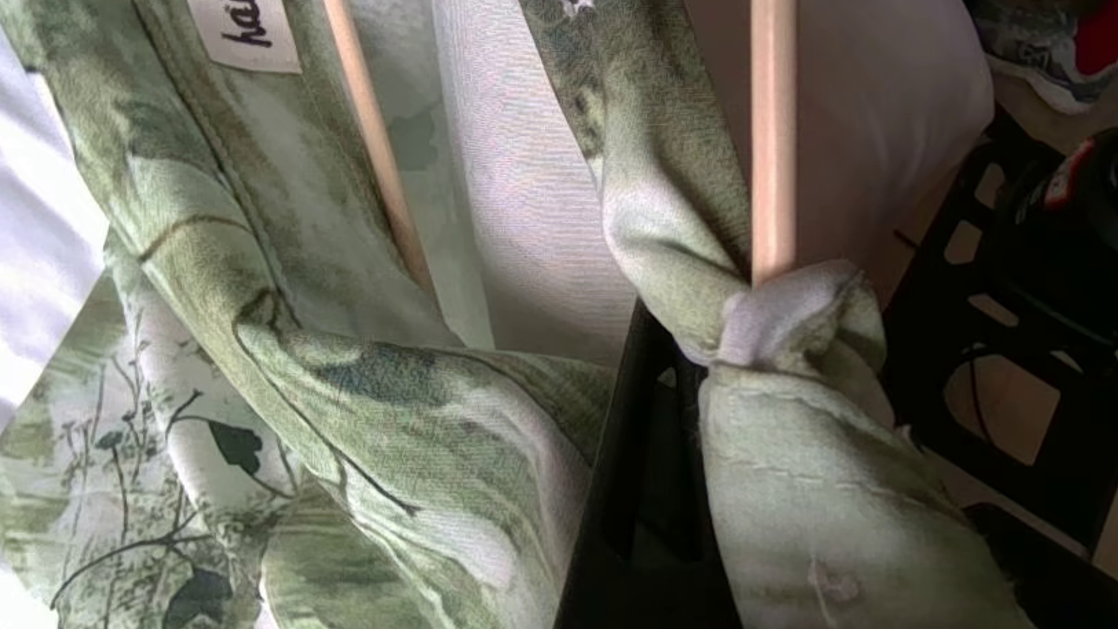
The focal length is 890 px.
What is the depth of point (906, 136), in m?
0.548
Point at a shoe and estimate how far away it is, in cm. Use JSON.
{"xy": [1026, 32], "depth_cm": 133.7}
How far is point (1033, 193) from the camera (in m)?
0.479
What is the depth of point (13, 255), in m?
0.326
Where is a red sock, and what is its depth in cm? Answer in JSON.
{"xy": [1111, 29], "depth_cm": 125.8}
